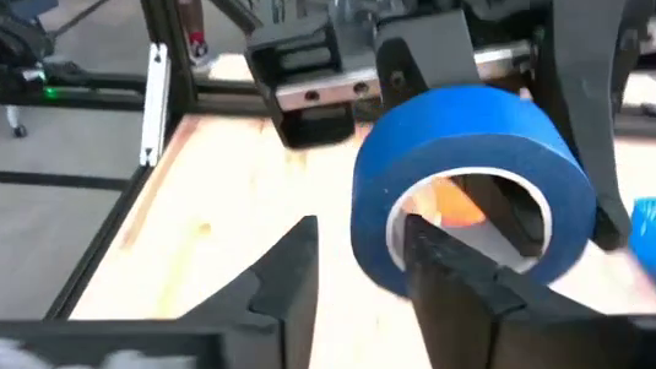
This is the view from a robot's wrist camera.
Find the distance between pixel (14,261) and pixel (212,300). I need it in centimeters. Digits only.
=> 171.4
Determine whether pixel (366,229) is positioned at a distance of less than 20 centimetres from the camera. Answer yes or no.
=> Yes
distance camera pixel (225,237)
I need it in centimeters. Digits only.
=> 42.0
closer to camera: pixel (14,261) or pixel (1,49)?
=> pixel (1,49)
depth of pixel (142,175)
I need it in centimeters. Digits only.
=> 48.3
